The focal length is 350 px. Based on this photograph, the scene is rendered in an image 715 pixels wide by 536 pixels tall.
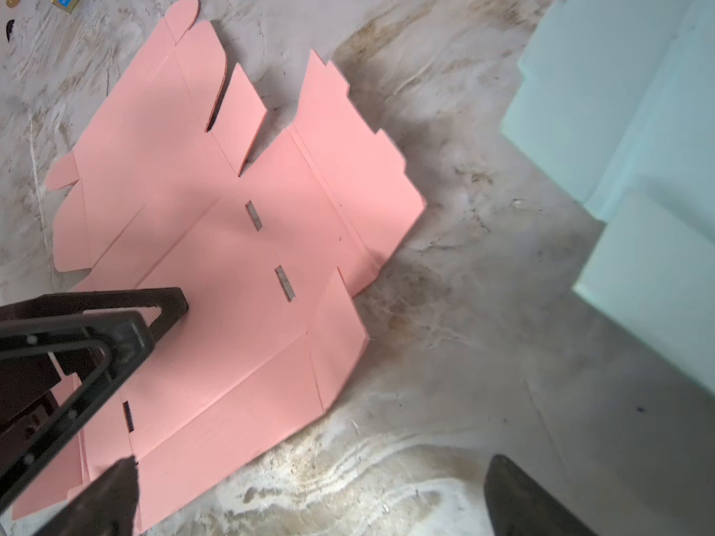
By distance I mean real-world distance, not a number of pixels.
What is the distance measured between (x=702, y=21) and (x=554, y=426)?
124mm

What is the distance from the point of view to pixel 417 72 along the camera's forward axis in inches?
6.70

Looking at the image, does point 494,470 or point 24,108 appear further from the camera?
point 24,108

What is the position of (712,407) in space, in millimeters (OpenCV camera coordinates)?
(99, 37, 113)

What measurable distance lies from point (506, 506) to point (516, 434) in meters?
0.04

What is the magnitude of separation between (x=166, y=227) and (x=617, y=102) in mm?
238

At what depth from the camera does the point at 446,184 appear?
155 millimetres

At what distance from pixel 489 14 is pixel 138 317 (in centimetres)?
18.1

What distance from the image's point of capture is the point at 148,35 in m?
0.28

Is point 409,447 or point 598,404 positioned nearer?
point 598,404

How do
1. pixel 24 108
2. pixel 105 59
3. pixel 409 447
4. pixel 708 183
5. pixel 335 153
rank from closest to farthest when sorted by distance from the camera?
pixel 708 183 → pixel 409 447 → pixel 335 153 → pixel 105 59 → pixel 24 108

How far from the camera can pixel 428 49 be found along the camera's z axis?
169mm

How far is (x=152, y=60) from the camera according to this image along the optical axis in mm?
271

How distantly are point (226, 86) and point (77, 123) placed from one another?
209mm

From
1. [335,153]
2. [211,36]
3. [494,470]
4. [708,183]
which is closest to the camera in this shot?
[494,470]

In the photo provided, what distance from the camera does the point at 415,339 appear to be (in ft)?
0.49

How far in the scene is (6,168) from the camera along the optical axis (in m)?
0.38

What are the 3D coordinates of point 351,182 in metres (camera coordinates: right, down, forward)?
(-0.004, -0.038, 0.171)

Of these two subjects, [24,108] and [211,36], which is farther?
[24,108]

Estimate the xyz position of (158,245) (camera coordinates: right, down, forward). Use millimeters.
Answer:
(-140, -14, 231)

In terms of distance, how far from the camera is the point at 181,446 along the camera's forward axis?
19.2 cm

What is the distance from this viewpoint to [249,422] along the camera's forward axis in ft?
0.57

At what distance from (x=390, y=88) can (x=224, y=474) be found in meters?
0.20
